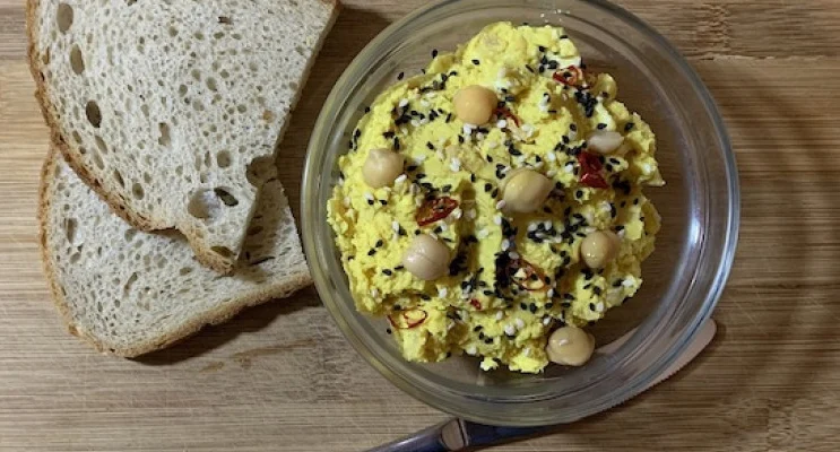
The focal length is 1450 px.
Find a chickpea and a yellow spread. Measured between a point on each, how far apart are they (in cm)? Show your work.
Chickpea: pixel (526, 190), depth ≈ 37.0 cm
Yellow spread: pixel (481, 219), depth ≈ 38.0 cm
Difference across the image ≈ 1.3 cm
Depth difference = 38.0 - 37.0 = 1.0 cm
Total distance = √(difference across the image² + depth difference²) = √(1.3² + 1.0²) = 1.6 cm
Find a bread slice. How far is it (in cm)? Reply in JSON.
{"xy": [153, 269], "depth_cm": 44.1}
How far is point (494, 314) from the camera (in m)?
0.387
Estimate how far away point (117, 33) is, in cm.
43.2
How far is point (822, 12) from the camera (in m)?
0.443
